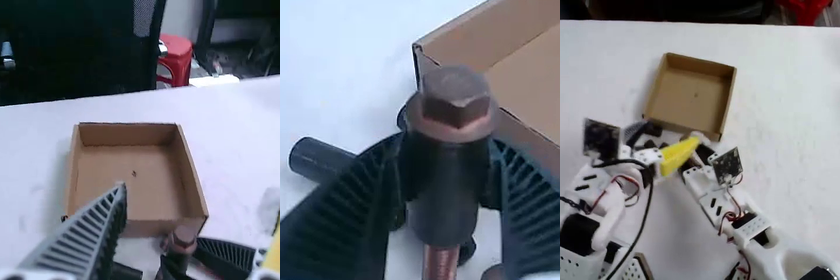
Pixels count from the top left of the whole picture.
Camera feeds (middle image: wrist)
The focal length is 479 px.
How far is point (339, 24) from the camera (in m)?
0.339
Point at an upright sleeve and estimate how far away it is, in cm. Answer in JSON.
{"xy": [444, 191], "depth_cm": 11.1}
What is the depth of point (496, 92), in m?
0.268
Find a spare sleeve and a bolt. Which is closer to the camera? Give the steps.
Spare sleeve: pixel (320, 159), depth ≈ 21.9 cm
Bolt: pixel (452, 97), depth ≈ 10.0 cm
Compare the depths: 10.0 < 21.9
Answer: bolt
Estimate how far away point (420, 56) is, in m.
0.231
